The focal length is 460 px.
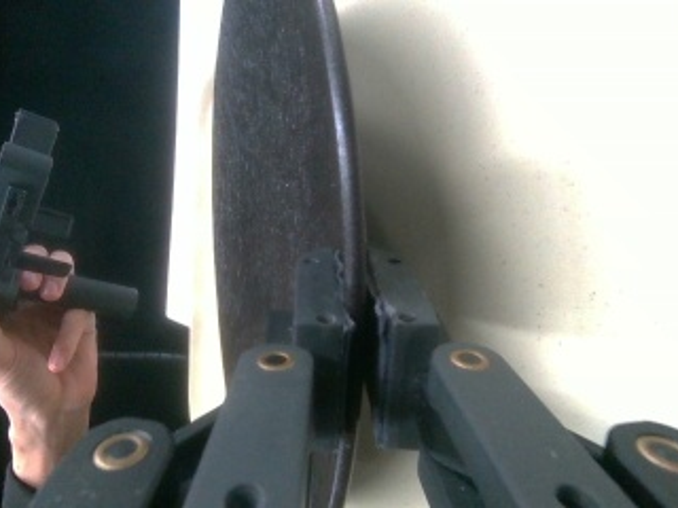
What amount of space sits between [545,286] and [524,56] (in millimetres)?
54

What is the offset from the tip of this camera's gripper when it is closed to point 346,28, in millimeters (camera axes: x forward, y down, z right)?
(70, -96, 2)

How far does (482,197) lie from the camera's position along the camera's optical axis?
122 millimetres

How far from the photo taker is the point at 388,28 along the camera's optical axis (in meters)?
0.157

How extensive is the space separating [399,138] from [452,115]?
0.082ft

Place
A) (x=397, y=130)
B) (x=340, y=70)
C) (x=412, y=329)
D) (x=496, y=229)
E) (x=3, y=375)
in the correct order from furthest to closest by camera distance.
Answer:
(x=3, y=375), (x=397, y=130), (x=496, y=229), (x=340, y=70), (x=412, y=329)

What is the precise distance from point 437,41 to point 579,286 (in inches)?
3.19

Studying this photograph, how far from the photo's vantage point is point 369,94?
0.168 meters

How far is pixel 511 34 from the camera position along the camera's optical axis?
0.113 metres

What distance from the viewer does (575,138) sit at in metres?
0.100

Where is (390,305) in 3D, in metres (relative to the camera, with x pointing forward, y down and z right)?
(0.079, 0.009, 0.009)

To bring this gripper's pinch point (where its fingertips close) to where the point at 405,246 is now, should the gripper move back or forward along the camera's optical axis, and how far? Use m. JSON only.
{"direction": "forward", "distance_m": 0.039}

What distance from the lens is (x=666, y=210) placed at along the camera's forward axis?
0.278 ft

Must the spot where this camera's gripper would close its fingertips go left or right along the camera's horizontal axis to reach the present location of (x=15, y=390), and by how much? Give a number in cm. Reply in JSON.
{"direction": "left", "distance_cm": 21.8}

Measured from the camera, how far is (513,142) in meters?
0.113

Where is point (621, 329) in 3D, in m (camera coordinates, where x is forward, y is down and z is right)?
(0.092, 0.015, 0.054)

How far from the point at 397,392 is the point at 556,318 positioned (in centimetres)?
4.8

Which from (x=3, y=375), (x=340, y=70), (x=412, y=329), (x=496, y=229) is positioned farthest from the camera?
(x=3, y=375)

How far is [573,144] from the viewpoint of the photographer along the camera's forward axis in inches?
3.94

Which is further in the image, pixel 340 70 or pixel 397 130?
pixel 397 130

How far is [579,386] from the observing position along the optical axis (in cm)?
10.0

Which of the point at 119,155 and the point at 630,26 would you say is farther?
the point at 119,155

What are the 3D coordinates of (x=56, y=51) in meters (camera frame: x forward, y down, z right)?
(0.731, -0.338, -0.472)

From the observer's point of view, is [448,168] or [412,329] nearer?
[412,329]

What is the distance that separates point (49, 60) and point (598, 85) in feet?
2.873

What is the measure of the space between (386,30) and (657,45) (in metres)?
0.092

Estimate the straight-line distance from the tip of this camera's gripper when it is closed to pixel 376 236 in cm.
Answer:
5.7
